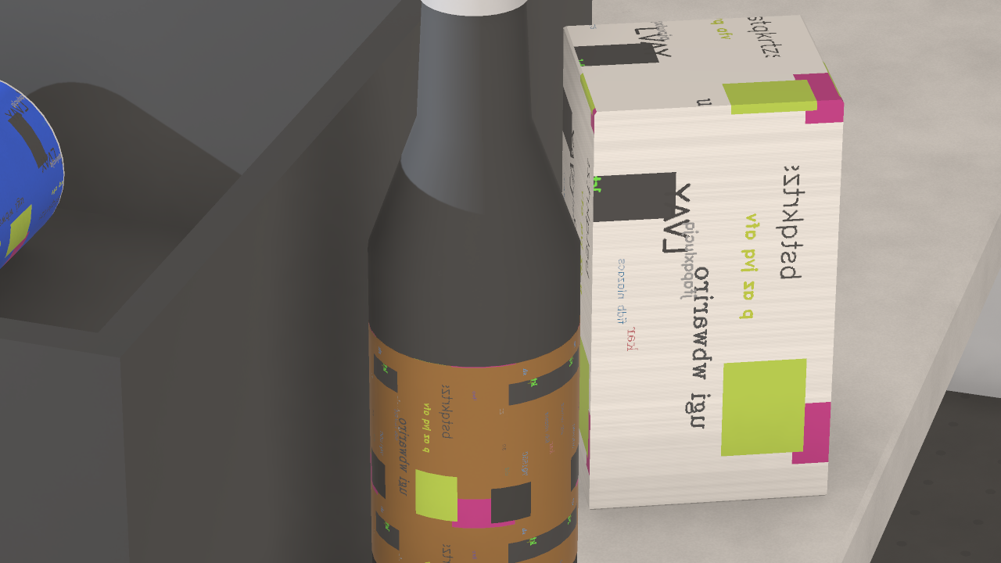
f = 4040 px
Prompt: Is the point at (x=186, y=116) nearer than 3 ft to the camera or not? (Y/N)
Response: N

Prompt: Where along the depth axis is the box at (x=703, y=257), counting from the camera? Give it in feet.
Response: 4.1

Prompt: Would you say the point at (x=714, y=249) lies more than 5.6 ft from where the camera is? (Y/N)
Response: N

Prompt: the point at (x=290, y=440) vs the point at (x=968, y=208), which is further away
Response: point at (x=968, y=208)

